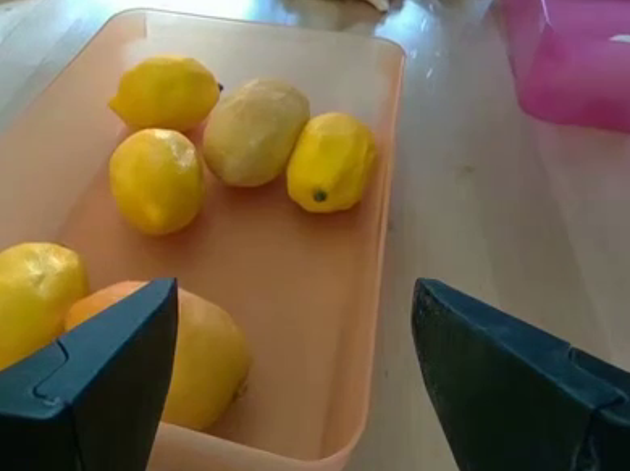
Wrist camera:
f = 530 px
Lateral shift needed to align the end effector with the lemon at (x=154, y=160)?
For the lemon at (x=154, y=160): 6.0 cm left.
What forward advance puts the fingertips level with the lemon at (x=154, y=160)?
Approx. 16.4 cm.
